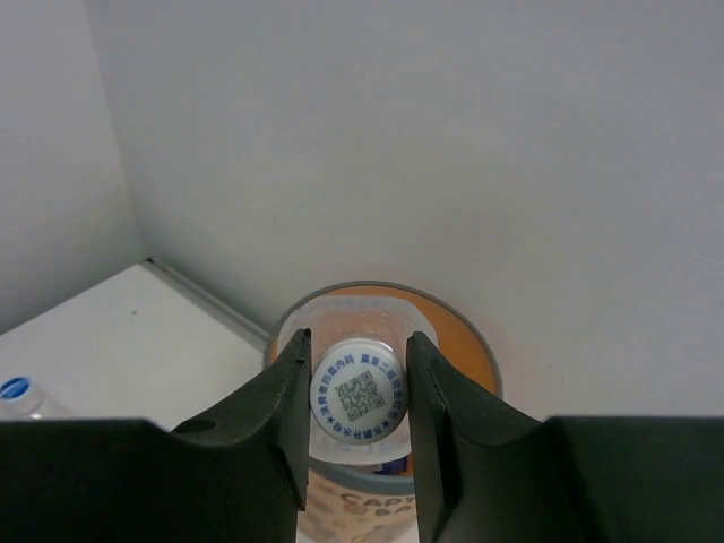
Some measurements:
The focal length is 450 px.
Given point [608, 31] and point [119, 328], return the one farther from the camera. Point [119, 328]
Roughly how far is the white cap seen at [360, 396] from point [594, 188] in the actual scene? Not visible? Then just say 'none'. Approximately 0.363m
